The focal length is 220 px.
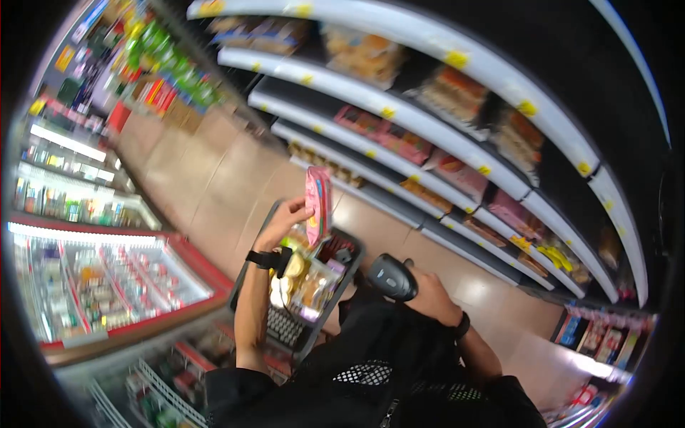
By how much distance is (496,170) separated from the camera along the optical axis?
0.368 meters

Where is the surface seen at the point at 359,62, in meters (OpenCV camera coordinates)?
(0.028, -0.270, 0.348)

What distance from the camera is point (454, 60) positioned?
0.655 feet

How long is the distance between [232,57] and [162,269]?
1.457 metres

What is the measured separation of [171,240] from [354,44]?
1.732 meters

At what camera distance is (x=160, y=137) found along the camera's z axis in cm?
159.7

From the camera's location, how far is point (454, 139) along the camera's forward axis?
38.4cm

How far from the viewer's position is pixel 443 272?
4.405 feet

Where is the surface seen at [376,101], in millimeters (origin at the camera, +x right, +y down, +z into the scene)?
(65, -211, 406)

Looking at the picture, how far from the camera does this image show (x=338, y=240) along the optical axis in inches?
37.83

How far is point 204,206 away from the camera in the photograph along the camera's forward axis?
5.064ft

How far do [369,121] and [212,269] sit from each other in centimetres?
152.2

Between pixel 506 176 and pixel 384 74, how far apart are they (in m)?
0.324

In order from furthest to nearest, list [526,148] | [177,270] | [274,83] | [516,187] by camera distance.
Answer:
[177,270]
[274,83]
[516,187]
[526,148]

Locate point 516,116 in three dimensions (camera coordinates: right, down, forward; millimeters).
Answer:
(356, -185, 321)

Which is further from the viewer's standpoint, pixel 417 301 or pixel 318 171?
pixel 318 171

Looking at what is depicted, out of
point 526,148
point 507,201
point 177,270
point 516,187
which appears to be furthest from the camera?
point 177,270

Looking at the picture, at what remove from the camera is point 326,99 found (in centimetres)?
62.2

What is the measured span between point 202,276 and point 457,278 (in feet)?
5.889

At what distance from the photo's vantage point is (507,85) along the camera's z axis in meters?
0.185

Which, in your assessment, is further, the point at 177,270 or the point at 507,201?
the point at 177,270

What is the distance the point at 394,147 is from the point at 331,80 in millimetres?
261

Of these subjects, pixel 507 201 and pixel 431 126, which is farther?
pixel 507 201
